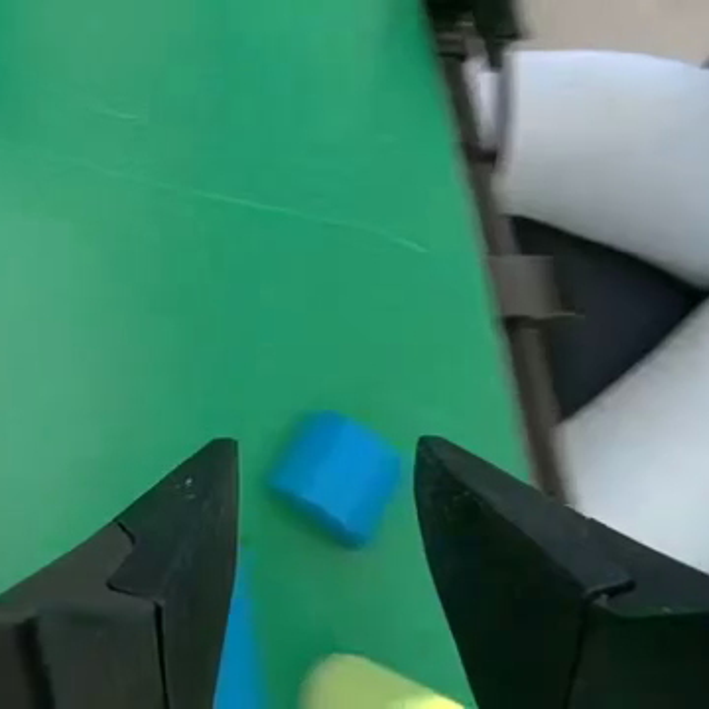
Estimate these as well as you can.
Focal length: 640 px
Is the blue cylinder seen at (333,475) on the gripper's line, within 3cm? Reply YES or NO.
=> NO
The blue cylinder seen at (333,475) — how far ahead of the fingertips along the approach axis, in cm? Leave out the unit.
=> 7
